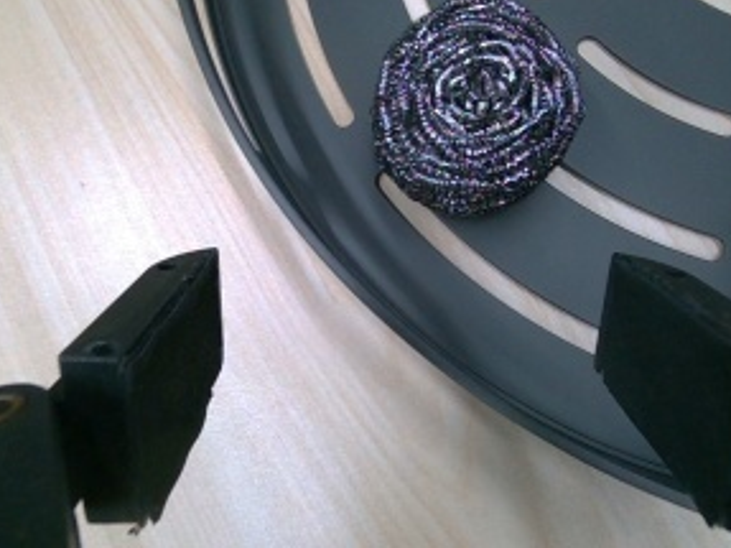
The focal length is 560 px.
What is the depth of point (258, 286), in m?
0.189
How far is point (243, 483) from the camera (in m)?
0.180
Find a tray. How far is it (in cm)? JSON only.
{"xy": [696, 77], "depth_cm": 17.9}
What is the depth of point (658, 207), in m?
0.175
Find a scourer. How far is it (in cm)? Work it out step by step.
Location: (480, 100)
Edges: (397, 183), (548, 32)
Size in pixels = sqrt((548 - 397)**2 + (183 - 32)**2) = 214 px
Actual size ~ 5.7 cm
Distance from the camera = focal length * actual size / size in pixels = 560 * 5.7 / 214 = 14.9 cm
